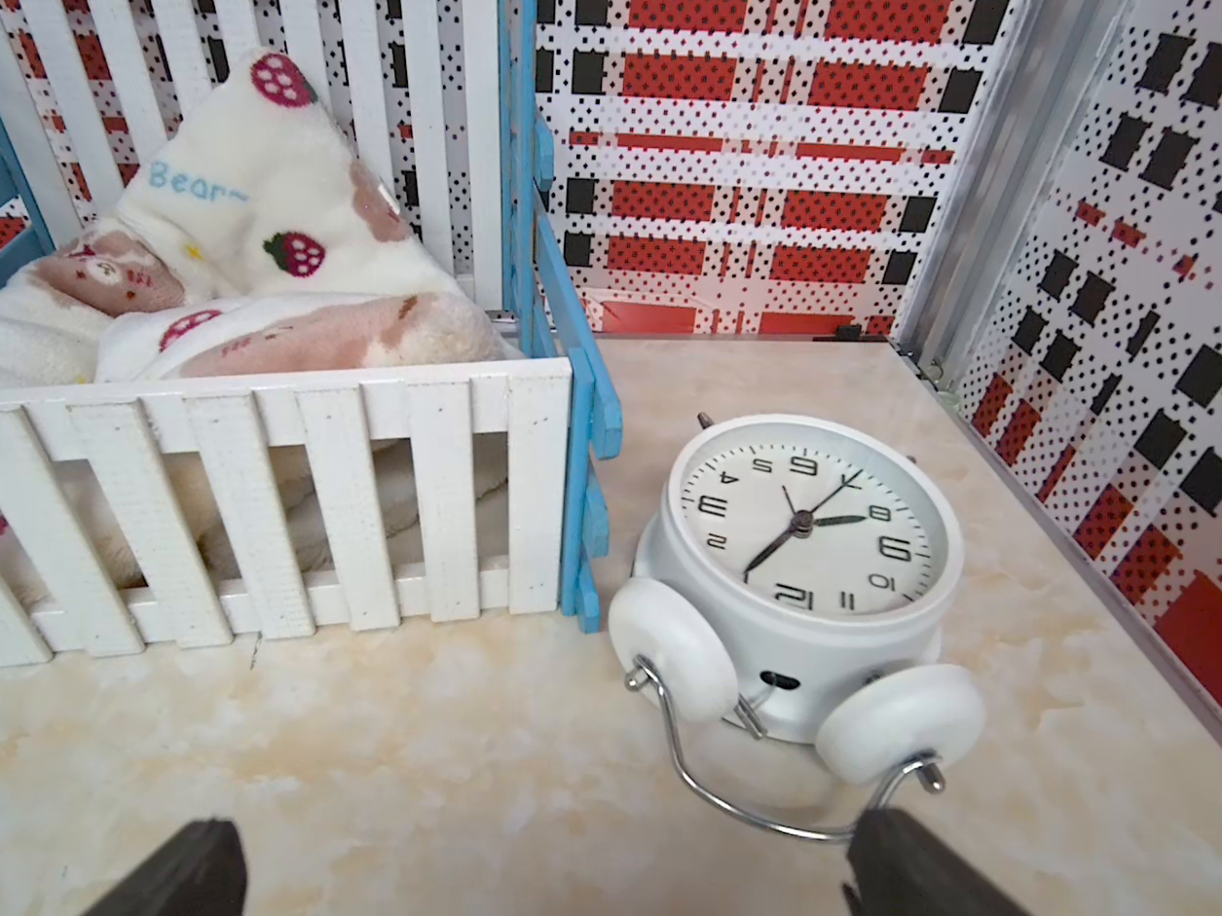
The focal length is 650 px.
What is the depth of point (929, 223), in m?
0.45
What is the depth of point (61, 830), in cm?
19.9
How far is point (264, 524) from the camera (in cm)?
21.7
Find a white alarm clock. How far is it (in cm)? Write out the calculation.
Pixel: (800, 558)
Edges: (776, 737), (862, 433)
Span in the image = sqrt((862 - 776)**2 + (737 - 433)**2) = 316 px
Real span ~ 11.8 cm
Depth = focal length * real span / span in the image = 650 * 11.8 / 316 = 24.3 cm
